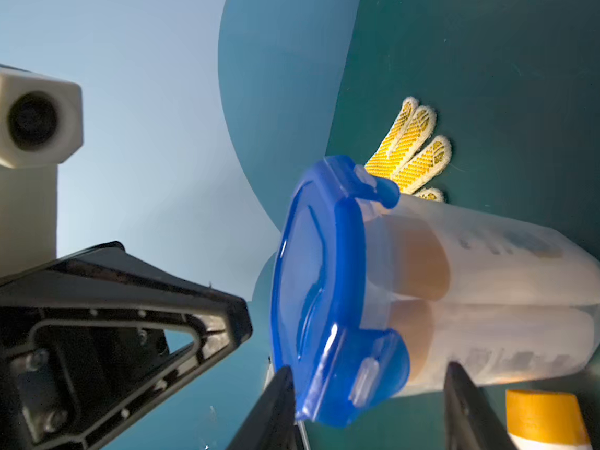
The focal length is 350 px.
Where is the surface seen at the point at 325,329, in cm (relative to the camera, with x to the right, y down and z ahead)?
(0.8, 2.8, 10.4)

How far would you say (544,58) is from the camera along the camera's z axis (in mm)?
194

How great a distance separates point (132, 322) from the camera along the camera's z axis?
0.441 feet

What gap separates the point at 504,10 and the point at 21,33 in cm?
60.2

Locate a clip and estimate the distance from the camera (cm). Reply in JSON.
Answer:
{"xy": [360, 383], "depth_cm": 10.6}

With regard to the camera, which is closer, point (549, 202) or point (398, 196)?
point (398, 196)

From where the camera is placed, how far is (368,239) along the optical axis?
0.345 feet

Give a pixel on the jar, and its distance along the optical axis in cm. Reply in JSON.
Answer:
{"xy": [536, 275], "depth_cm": 13.0}

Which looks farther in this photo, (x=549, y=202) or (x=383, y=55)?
(x=383, y=55)

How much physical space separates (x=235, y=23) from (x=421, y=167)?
0.405m

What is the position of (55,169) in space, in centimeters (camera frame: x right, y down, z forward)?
(-9.6, -2.2, 15.9)

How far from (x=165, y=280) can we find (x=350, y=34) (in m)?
0.567

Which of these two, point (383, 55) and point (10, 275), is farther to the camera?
point (383, 55)

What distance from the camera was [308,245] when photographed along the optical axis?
0.423 ft

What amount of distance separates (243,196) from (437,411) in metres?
0.468

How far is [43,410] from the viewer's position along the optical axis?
13.4 centimetres

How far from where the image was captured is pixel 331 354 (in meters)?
0.103

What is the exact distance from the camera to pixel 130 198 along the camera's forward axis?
615 mm

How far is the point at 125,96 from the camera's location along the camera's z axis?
56.2cm
